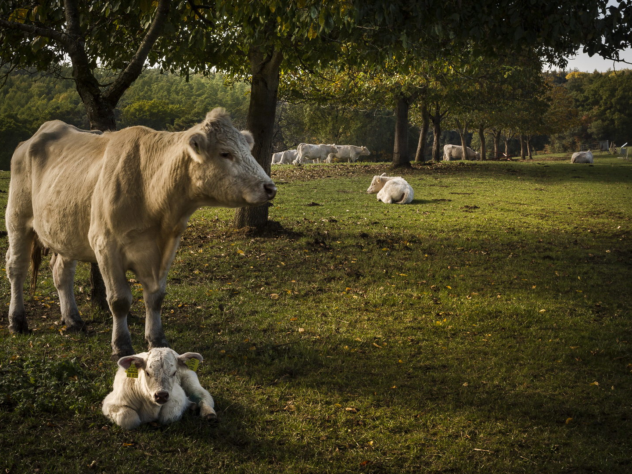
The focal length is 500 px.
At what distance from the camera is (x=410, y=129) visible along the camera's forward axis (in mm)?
62214

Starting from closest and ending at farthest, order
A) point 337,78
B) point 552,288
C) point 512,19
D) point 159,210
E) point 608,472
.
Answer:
point 608,472
point 159,210
point 512,19
point 552,288
point 337,78

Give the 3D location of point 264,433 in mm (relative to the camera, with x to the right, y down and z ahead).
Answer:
(-434, 1664, 4200)

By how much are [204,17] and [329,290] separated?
5.56 meters

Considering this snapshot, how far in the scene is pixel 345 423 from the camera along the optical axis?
14.6ft

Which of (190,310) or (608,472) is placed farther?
(190,310)

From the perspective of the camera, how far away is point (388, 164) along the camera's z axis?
31319mm

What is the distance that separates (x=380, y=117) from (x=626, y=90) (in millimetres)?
30888

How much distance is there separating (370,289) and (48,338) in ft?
15.9

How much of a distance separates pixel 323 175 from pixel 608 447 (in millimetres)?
23773

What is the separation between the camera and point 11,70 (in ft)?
28.3

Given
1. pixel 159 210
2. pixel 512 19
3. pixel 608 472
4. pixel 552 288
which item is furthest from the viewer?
pixel 552 288

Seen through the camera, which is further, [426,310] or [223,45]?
[223,45]

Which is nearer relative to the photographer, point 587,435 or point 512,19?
point 587,435

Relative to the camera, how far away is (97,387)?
459 cm

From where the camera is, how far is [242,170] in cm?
446

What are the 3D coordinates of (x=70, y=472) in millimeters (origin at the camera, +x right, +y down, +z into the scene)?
(-1759, 1683, 3510)

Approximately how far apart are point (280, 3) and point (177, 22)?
5.63 ft

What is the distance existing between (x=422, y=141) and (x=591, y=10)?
2927 cm

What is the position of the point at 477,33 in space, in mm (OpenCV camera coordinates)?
(2292, -2887, 7125)

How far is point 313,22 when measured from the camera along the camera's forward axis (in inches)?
314

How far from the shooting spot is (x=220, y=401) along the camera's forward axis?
4.67 meters

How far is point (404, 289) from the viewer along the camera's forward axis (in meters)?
8.43
